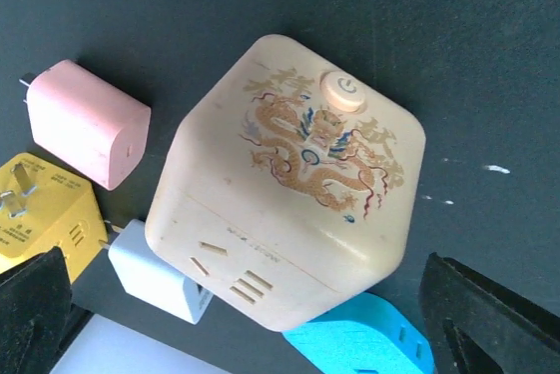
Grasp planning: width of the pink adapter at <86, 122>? 56 millimetres.
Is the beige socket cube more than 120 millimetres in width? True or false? False.
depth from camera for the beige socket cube 80 millimetres.
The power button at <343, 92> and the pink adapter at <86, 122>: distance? 100 millimetres.
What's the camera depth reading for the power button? 102 millimetres.
